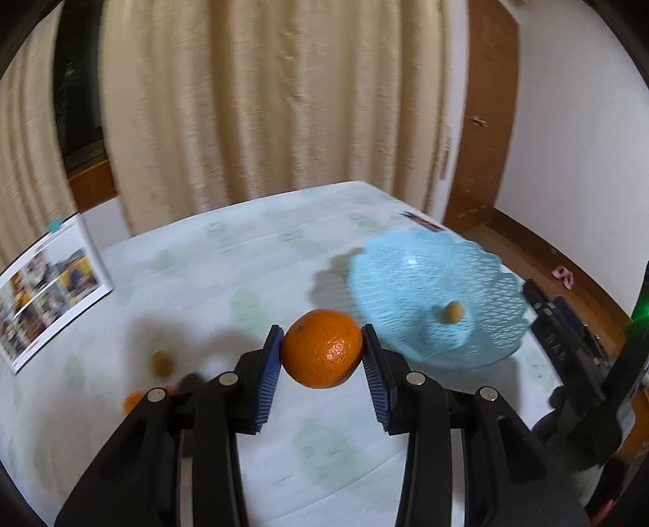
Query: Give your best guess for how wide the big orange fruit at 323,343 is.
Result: 0.035 m.
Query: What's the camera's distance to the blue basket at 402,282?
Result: 0.314 m.
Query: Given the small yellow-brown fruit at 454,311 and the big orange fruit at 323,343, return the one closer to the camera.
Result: The big orange fruit.
